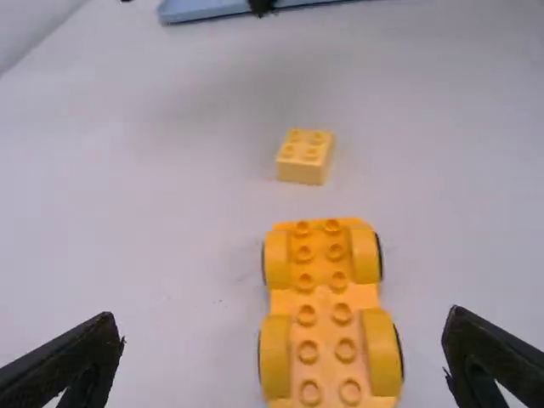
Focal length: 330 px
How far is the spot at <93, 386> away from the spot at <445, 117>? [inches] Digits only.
10.9

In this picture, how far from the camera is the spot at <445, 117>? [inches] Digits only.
10.2

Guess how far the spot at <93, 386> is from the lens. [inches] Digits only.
3.2

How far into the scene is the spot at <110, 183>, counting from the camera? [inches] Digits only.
10.5

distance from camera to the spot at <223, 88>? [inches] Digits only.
13.1

